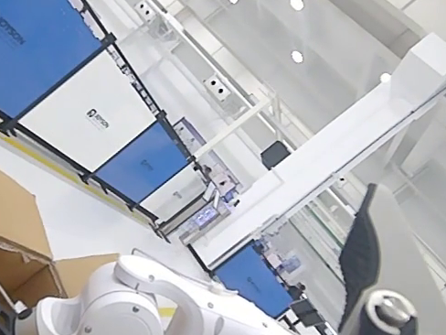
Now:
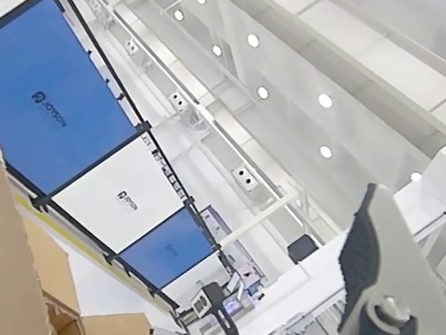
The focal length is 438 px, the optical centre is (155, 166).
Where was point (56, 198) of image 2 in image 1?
[23, 120]
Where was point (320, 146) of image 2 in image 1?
[291, 51]
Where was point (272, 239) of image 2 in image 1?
[246, 147]
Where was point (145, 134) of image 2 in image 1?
[111, 47]
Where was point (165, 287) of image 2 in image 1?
[143, 201]
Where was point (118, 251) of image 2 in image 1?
[93, 169]
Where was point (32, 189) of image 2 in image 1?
out of view
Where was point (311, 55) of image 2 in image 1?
out of view
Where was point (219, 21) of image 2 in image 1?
out of view
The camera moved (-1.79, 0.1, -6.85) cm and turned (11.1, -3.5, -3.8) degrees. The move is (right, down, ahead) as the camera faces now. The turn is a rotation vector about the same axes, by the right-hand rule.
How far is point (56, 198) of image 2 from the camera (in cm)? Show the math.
Same point in image 1: (23, 120)
Lens distortion: small
With the camera's turn undone = (23, 120) rotated by (-11.1, 3.5, 3.8) degrees = (53, 198)
Parallax in x = 53 - 56 = -3 px, too small to triangulate
Estimated depth: about 381.2 cm
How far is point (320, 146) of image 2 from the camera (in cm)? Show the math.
Same point in image 1: (291, 51)
Lens distortion: small
With the camera's turn undone = (291, 51) rotated by (-11.1, 3.5, 3.8) degrees = (321, 147)
Parallax in x = 321 - 320 = 1 px, too small to triangulate
Estimated depth: about 803.5 cm
